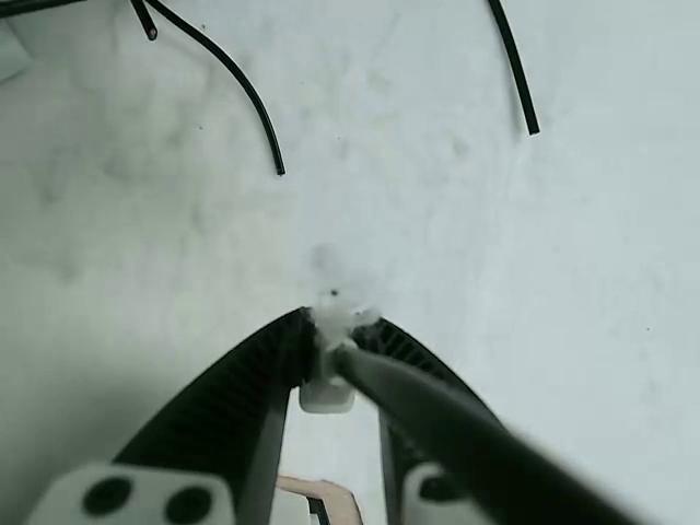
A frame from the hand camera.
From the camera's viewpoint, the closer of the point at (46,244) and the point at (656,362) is the point at (46,244).
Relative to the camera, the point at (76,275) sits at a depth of 23.3 cm.
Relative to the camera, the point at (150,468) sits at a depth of 7.7 cm.
